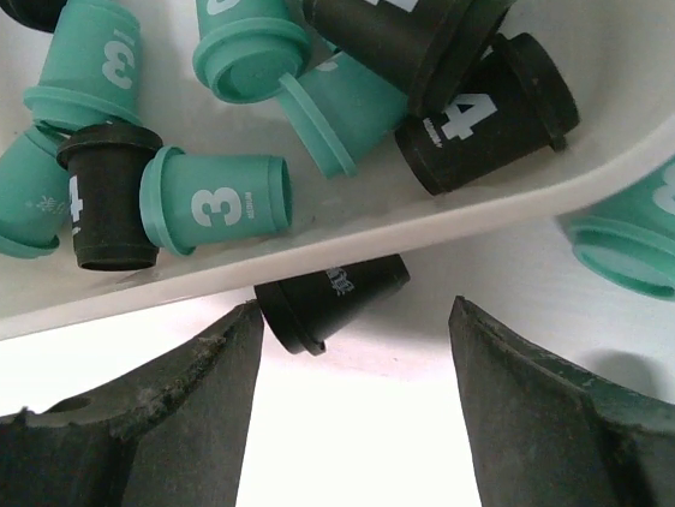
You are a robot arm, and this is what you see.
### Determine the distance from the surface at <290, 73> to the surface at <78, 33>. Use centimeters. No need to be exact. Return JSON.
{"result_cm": 7}

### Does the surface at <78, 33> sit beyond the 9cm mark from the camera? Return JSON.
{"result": true}

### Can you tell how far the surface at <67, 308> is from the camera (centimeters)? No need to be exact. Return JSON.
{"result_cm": 12}

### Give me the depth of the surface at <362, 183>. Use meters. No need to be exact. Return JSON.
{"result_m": 0.16}

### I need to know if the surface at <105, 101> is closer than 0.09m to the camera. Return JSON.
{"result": false}

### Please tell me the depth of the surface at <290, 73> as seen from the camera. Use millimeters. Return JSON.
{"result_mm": 136}

